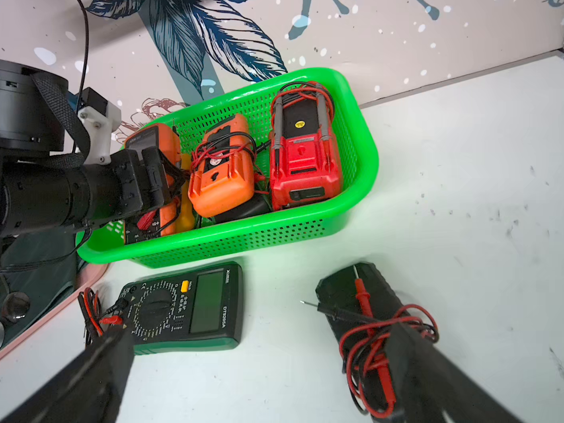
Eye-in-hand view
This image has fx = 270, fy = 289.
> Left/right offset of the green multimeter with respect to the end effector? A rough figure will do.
86 mm left, more or less.
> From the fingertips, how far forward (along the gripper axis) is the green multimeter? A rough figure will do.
Around 153 mm forward.
